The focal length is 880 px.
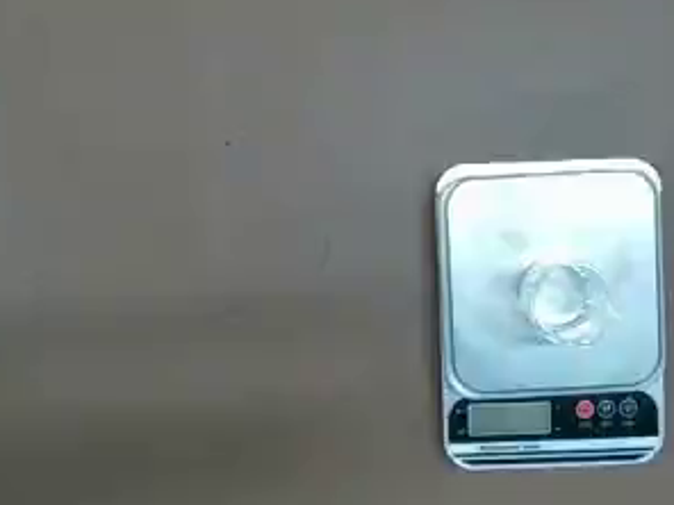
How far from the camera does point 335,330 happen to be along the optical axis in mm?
603

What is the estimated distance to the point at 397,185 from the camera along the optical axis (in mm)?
596

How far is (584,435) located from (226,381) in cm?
24.5

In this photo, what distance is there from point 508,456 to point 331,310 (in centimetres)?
15.6

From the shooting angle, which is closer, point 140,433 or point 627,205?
point 627,205

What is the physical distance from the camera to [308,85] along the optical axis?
0.595m

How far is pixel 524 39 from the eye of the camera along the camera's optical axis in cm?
58.5

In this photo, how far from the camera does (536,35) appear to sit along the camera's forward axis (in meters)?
0.585

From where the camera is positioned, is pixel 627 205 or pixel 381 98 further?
pixel 381 98

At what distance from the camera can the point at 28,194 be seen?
0.609 m

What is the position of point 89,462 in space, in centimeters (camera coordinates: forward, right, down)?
(61.8, -17.1, 14.6)

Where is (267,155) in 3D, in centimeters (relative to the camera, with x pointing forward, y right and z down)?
(59.9, -4.6, -6.5)

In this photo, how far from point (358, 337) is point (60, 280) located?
0.682 feet

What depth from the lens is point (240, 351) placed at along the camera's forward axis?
1.994 ft

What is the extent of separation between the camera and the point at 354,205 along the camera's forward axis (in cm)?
59.8

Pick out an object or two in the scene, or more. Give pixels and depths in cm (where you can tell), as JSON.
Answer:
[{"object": "clear cup", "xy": [563, 303]}, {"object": "scale", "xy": [490, 356], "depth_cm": 57.4}]

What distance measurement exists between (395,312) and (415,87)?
0.501ft
